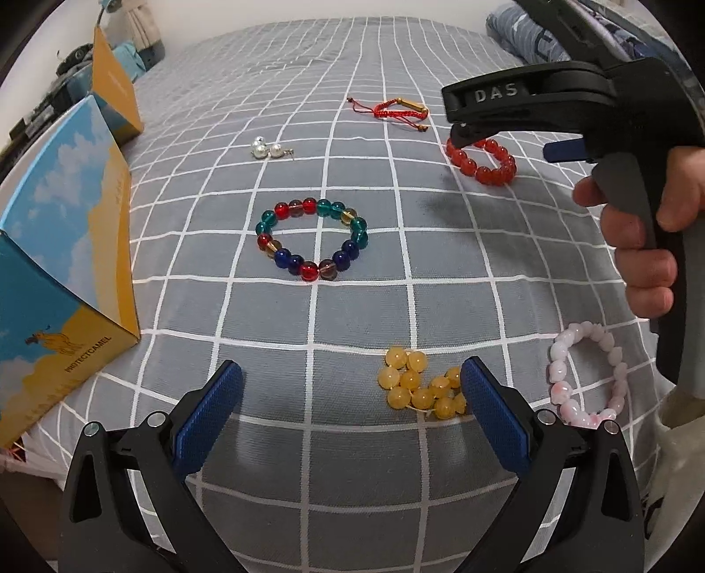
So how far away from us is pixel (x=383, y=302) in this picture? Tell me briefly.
Maybe 13.7 centimeters.

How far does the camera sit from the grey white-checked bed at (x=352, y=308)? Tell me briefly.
13.5 centimeters, roughly.

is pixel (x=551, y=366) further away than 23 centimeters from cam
no

